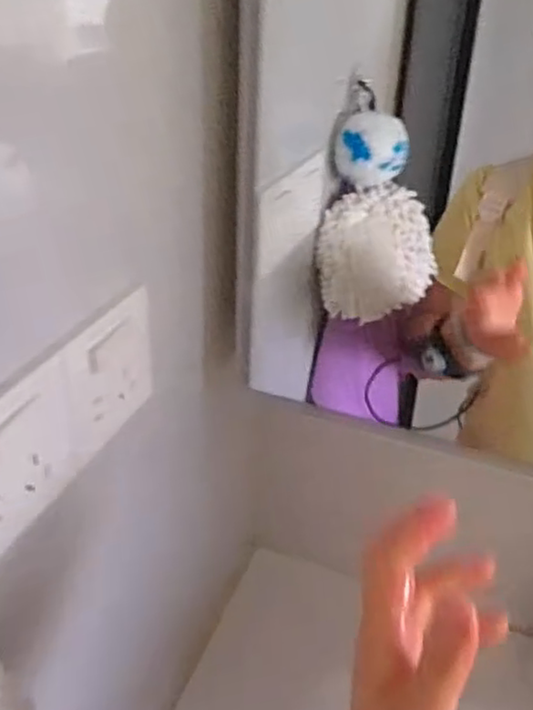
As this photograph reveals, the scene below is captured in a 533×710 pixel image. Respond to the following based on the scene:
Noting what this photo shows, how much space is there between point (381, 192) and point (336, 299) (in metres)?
0.137

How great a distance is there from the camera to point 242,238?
0.484 metres

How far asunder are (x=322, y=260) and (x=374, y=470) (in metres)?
0.262

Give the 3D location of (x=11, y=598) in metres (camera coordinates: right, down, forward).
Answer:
(-0.128, 0.121, 0.363)

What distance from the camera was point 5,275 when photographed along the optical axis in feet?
2.889

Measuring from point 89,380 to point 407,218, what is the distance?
513 millimetres

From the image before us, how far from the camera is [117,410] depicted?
0.426 m

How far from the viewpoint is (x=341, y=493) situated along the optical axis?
83.7cm

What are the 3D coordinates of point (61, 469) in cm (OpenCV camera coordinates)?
(-11.1, 6.0, 38.5)

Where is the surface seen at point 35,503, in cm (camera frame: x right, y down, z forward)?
(-11.9, 7.5, 36.7)

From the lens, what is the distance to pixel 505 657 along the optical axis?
69.7 cm

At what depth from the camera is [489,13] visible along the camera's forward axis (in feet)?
5.014

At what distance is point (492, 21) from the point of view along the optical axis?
1.530 m

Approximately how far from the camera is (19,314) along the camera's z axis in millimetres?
908

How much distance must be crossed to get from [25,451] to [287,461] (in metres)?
0.511

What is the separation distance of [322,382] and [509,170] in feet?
1.179

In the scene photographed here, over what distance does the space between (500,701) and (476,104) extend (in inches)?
53.58

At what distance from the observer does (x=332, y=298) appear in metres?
0.777
